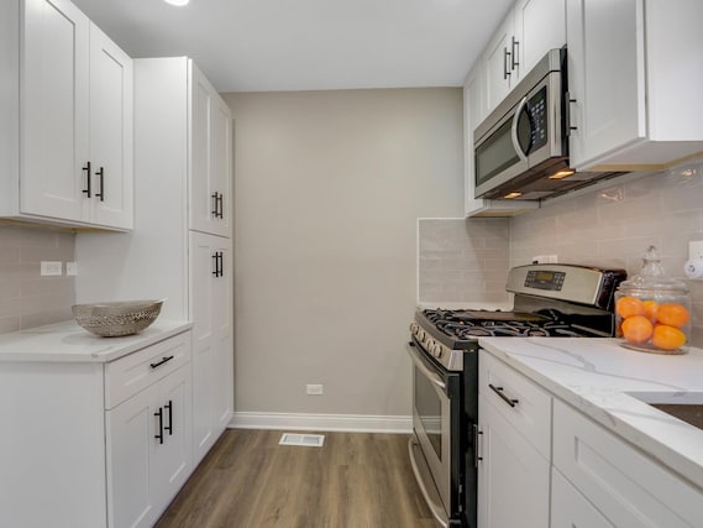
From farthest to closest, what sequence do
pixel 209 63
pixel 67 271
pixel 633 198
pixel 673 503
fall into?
pixel 209 63, pixel 67 271, pixel 633 198, pixel 673 503

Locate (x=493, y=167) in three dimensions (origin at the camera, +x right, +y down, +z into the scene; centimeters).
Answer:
(73, -50, 178)

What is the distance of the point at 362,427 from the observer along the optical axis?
7.94 feet

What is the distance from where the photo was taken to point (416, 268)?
8.05 ft

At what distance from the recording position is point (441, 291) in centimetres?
244

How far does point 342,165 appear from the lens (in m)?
2.44

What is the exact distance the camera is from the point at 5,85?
1183mm

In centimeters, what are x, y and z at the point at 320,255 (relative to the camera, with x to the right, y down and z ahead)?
(-23, -6, 245)

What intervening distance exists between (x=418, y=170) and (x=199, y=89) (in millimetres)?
1506

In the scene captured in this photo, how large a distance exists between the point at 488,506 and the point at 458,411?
0.34 m

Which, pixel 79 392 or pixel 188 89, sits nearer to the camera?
pixel 79 392

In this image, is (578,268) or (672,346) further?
(578,268)

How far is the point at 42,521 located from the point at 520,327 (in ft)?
6.64

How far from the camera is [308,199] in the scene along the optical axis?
2.44 metres

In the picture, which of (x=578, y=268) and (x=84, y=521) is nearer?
(x=84, y=521)

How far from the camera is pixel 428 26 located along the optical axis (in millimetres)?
1832

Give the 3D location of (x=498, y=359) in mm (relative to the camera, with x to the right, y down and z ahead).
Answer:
(529, 344, 1237)

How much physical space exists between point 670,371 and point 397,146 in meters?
1.97

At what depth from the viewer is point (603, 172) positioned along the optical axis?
1.37m

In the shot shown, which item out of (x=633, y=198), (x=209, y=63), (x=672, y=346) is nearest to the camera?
(x=672, y=346)

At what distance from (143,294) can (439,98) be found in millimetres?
2319

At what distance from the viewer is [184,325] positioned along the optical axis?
5.64 ft

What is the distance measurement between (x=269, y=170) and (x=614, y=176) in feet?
6.53
